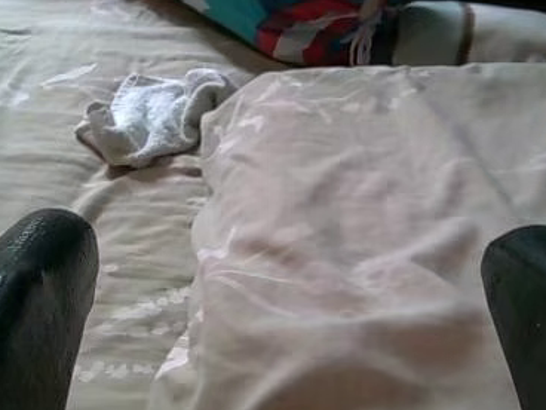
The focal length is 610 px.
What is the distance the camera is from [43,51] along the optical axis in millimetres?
754

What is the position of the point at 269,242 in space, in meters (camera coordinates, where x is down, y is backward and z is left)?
(0.023, -0.358, 0.002)

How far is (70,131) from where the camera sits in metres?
0.627

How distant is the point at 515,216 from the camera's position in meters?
0.369

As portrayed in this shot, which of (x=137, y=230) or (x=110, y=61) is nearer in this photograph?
(x=137, y=230)

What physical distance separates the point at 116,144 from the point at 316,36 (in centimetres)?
26.1

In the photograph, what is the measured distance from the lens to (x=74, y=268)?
3.59 inches

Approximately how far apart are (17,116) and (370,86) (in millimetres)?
386

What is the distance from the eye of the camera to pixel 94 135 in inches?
23.34

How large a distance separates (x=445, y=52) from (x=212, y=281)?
0.489 metres

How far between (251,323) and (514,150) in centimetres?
23.7

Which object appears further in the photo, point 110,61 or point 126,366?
point 110,61

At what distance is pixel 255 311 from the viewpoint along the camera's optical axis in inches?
12.43

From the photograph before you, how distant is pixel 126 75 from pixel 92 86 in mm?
45

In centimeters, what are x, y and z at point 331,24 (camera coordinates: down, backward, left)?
(-20.1, -67.3, -6.6)

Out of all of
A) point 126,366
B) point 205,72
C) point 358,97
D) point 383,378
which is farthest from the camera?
point 205,72

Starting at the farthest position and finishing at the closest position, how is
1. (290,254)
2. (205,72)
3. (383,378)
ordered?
(205,72) → (290,254) → (383,378)

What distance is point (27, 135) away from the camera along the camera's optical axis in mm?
618

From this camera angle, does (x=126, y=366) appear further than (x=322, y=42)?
No

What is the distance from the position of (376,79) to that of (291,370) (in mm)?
321

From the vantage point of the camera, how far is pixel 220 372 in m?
0.291

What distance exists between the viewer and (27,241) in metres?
0.085

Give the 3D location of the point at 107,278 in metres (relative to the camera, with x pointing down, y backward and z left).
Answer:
(0.059, -0.471, 0.132)
